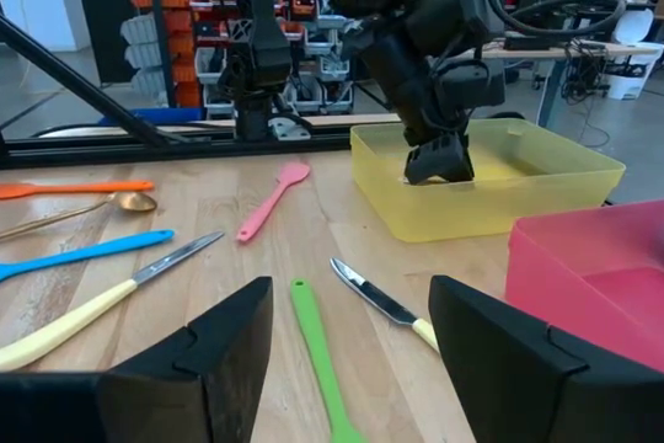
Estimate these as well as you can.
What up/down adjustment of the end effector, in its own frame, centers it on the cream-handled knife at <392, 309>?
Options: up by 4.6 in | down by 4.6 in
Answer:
down by 4.6 in
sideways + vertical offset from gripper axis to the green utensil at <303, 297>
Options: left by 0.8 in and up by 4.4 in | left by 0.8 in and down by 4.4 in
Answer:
left by 0.8 in and down by 4.4 in
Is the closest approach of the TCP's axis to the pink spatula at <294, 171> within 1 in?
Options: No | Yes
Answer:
No
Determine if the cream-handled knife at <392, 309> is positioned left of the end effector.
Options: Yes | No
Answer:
No
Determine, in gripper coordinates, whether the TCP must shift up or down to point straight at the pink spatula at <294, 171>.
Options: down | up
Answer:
down
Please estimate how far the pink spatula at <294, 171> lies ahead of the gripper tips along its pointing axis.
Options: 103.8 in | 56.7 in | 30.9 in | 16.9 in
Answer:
16.9 in
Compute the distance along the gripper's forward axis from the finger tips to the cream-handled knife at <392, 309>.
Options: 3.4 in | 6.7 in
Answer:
6.7 in
